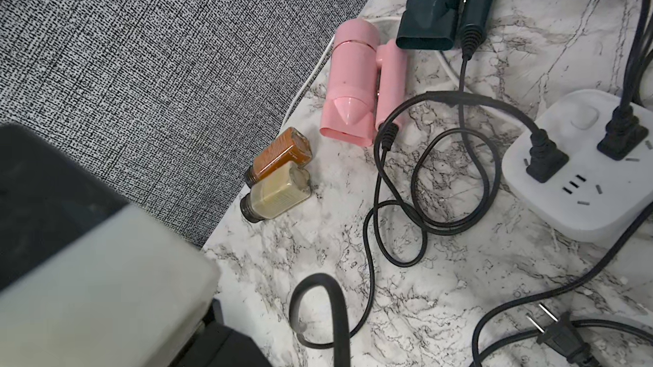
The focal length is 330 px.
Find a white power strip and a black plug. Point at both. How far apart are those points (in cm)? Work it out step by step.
White power strip: at (599, 191), depth ≈ 24.6 cm
Black plug: at (625, 134), depth ≈ 22.9 cm
Gap in the image plane ≈ 3.6 cm
Depth gap = 24.6 - 22.9 = 1.7 cm
Total distance = √(gap in the image plane² + depth gap²) = √(3.6² + 1.7²) = 4.0 cm
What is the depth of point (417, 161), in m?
0.39
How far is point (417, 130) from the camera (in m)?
0.41
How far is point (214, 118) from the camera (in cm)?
58.9
